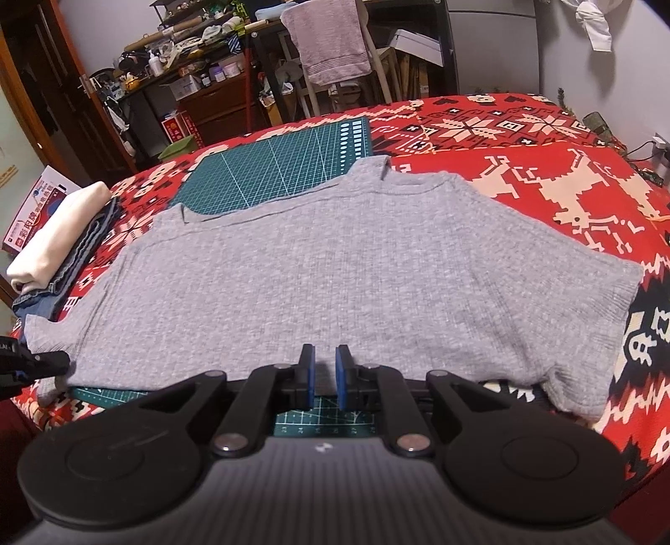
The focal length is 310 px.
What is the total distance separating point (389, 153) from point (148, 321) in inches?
11.98

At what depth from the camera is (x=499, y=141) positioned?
0.973ft

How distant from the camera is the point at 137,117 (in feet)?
6.17

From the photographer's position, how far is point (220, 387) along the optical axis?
8.0 cm

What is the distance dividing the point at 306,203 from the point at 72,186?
5.584 feet

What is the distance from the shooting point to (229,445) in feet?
0.17

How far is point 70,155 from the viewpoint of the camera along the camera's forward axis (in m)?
1.95

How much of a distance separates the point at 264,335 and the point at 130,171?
2.17m

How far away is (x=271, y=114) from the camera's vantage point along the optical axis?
5.134 feet

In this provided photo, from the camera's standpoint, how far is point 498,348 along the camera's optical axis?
0.470ft

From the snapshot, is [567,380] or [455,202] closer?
[567,380]

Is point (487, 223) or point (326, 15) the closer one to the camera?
point (487, 223)

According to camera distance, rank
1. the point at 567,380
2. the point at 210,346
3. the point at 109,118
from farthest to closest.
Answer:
the point at 109,118
the point at 210,346
the point at 567,380

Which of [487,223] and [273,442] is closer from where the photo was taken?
[273,442]

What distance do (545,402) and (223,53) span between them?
1.93 m

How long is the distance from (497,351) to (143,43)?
2290 mm

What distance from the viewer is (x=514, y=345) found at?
13.7cm

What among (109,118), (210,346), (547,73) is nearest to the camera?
(210,346)

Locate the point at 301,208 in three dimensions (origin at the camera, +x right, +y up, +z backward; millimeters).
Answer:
(-18, 59, -267)

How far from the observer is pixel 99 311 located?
0.27 meters

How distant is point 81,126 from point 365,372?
2.81m

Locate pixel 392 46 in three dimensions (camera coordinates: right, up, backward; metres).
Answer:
(0.342, 1.119, -1.188)

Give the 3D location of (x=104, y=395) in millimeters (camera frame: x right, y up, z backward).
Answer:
(-186, -102, -203)
